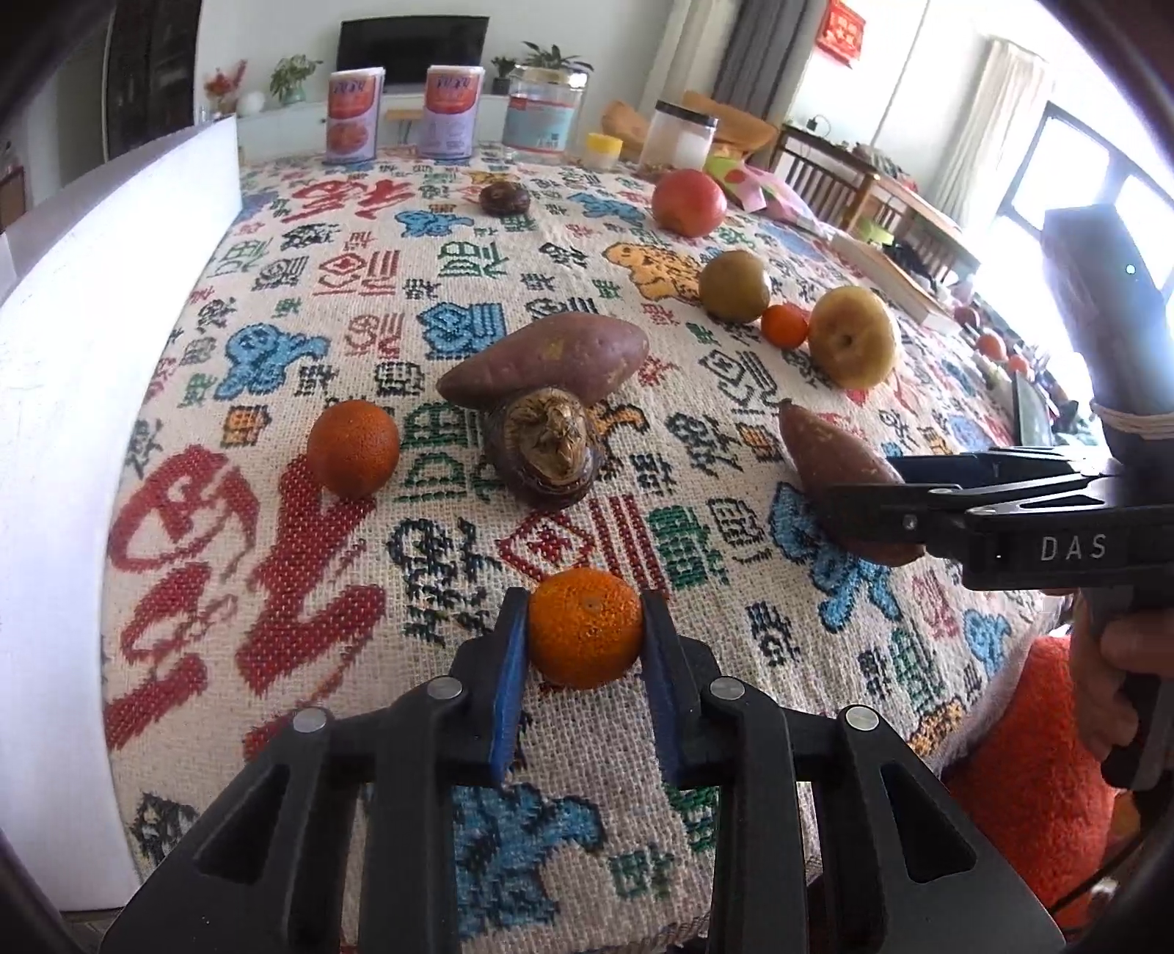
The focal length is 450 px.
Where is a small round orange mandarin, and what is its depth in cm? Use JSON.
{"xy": [585, 627], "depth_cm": 10.4}
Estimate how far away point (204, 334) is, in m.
0.170
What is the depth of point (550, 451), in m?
0.141
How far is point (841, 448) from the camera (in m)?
0.165
